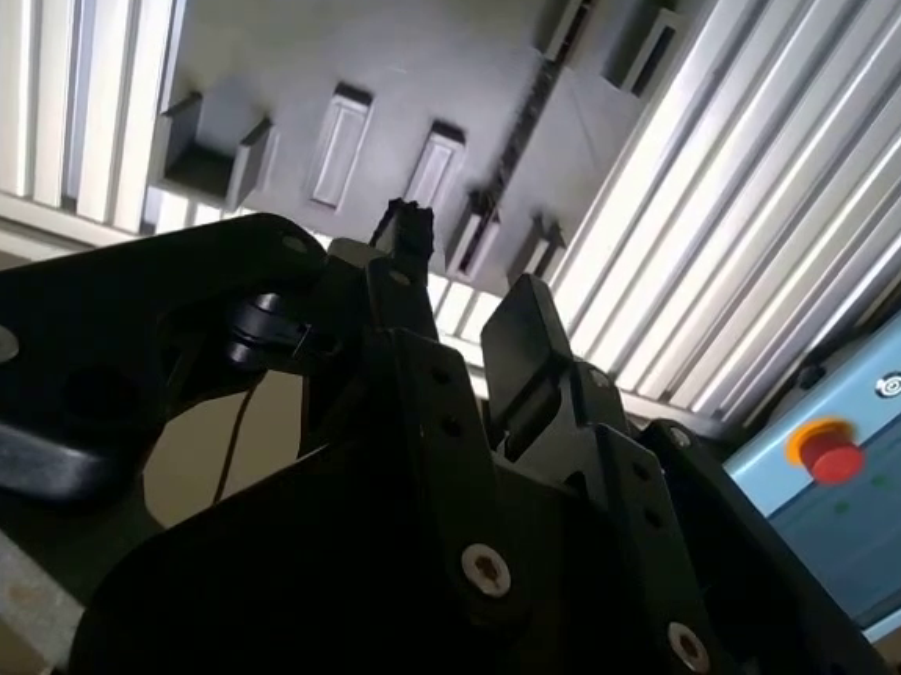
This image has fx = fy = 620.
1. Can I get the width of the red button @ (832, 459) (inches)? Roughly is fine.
Around 1 in.
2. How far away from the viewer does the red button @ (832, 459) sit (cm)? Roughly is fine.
Around 33 cm.
